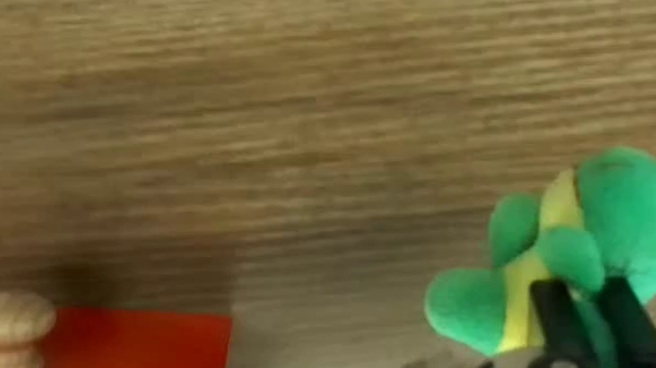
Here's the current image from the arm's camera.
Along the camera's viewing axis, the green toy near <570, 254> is 16 centimeters out.
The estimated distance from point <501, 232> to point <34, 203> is 15 centimeters.
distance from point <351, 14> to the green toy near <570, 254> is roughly 12 centimeters
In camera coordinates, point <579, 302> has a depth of 15 centimeters.
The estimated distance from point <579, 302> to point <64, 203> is 17 centimeters.
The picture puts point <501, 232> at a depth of 19 centimeters.
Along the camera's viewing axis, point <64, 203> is 27 centimeters out.
